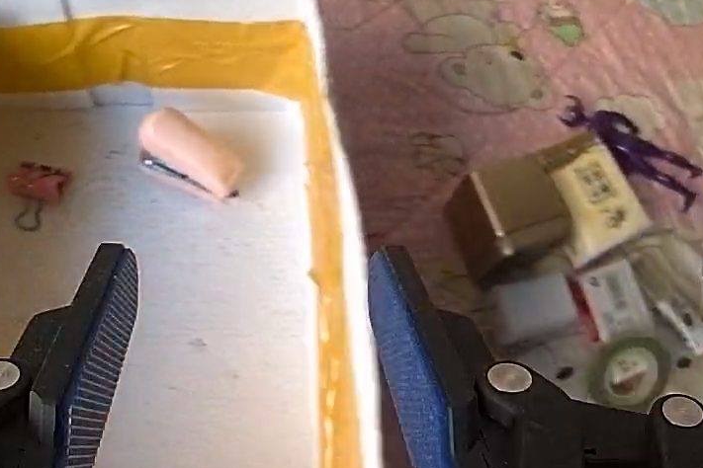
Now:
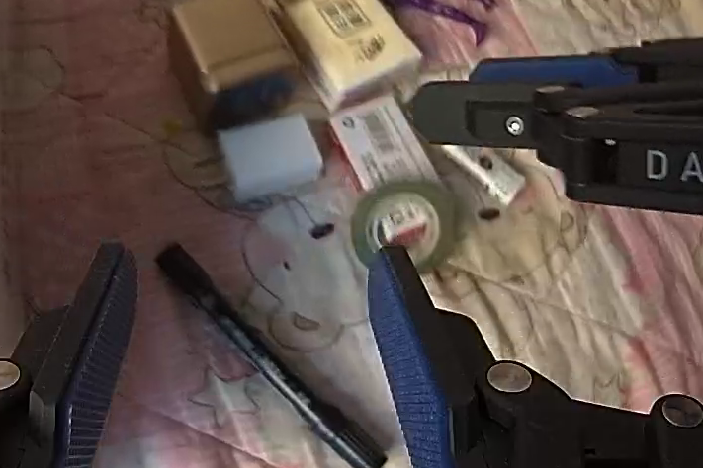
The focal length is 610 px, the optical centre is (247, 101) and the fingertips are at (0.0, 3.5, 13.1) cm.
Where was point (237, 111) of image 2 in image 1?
[513, 267]
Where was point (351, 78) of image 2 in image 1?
[601, 243]
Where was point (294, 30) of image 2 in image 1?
[560, 196]
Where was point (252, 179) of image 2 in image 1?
[522, 327]
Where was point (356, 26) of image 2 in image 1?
[605, 194]
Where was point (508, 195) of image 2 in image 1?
[700, 348]
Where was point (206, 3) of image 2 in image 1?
[496, 167]
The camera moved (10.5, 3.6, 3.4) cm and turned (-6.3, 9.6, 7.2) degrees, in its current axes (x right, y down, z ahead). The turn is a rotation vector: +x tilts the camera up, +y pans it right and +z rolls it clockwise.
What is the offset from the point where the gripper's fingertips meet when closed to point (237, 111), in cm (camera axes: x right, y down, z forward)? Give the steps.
In image 1: (513, 267)
Lens distortion: too large to triangulate
Estimated depth ~ 29.5 cm
Right of the camera = (x - centre x) * depth / focal length = (237 - 247) * 29.5 / 610 = -0.5 cm
Down from the camera = (y - centre y) * depth / focal length = (111 - 101) * 29.5 / 610 = 0.5 cm
Offset = (right, down, depth) - fingertips = (-0.5, 0.5, 29.5) - (0.0, 3.5, 13.1) = (-0.5, -3.0, 16.4) cm
Is that point where the fingertips would close? no
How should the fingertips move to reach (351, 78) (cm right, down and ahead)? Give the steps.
In image 1: (601, 243)
Lens distortion: too large to triangulate
Estimated depth ~ 30.5 cm
Right of the camera = (x - centre x) * depth / focal length = (351 - 247) * 30.5 / 610 = 5.2 cm
Down from the camera = (y - centre y) * depth / focal length = (78 - 101) * 30.5 / 610 = -1.1 cm
Offset = (right, down, depth) - fingertips = (5.2, -1.1, 30.5) - (0.0, 3.5, 13.1) = (5.2, -4.6, 17.4) cm
Is that point where the fingertips would close? no
